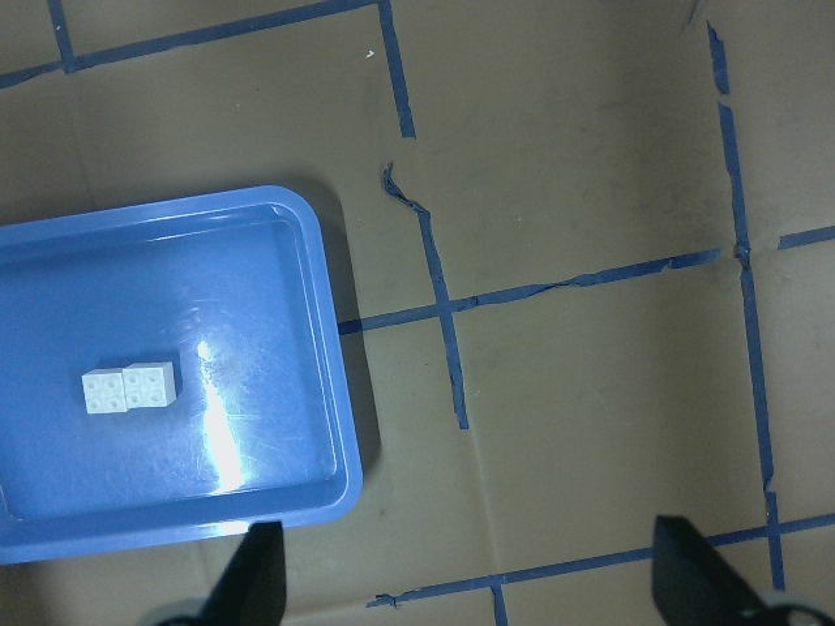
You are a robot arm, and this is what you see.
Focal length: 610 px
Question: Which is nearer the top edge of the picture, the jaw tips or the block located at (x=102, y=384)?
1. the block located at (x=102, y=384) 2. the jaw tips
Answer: 1. the block located at (x=102, y=384)

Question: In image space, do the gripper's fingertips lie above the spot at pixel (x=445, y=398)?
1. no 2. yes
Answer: 1. no

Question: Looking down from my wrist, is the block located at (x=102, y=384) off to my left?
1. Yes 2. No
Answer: 1. Yes

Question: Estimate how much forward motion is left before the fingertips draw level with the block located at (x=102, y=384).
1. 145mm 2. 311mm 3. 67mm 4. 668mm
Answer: 2. 311mm

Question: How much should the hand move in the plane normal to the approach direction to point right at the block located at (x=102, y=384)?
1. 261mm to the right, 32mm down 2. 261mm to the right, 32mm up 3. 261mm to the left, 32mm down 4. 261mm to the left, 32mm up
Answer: 3. 261mm to the left, 32mm down

